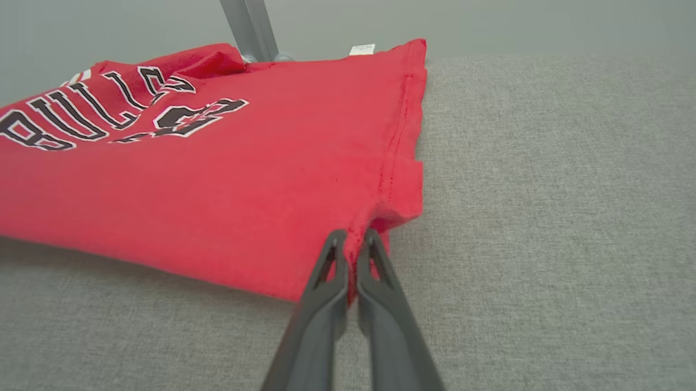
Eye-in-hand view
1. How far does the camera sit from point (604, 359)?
approximately 14.7 centimeters
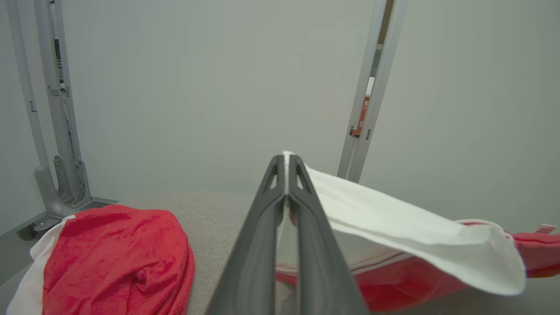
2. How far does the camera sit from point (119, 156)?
approximately 79.5 centimeters
